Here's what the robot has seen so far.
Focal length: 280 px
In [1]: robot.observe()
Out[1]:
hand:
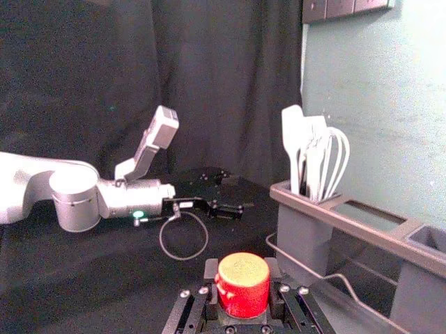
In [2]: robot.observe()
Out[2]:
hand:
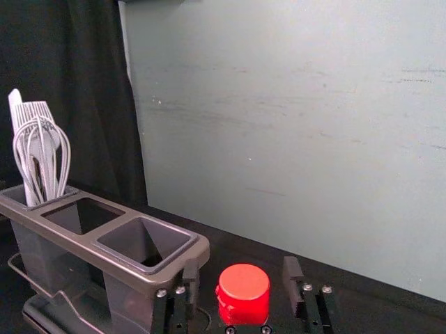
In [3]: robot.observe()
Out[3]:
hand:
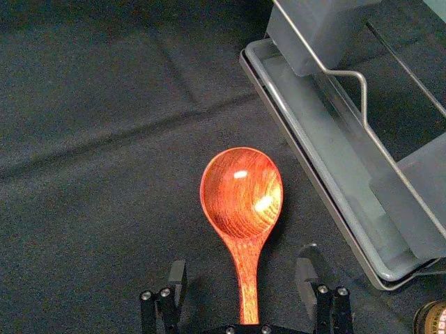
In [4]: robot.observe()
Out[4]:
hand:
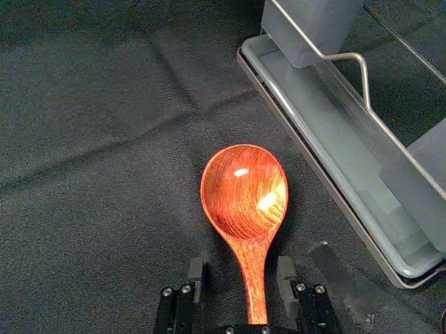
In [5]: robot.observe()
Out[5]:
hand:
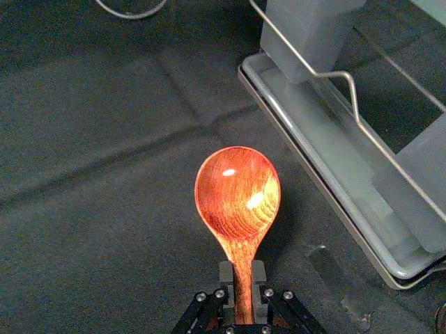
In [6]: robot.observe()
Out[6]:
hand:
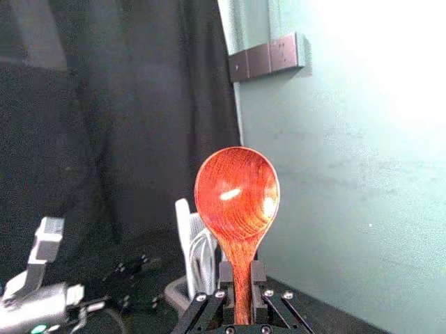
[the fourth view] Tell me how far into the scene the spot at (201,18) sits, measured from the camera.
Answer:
approximately 304 millimetres
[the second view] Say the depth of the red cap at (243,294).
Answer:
approximately 144 millimetres
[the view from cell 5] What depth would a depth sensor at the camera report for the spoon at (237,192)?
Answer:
approximately 171 millimetres
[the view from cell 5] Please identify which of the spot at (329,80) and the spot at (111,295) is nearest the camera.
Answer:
the spot at (111,295)
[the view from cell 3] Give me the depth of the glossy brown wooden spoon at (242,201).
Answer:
approximately 212 millimetres
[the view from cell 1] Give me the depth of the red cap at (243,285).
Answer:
approximately 127 millimetres
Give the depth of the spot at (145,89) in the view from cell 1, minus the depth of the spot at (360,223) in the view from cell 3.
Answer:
556 millimetres
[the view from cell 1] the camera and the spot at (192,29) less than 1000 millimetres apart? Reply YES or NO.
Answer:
YES
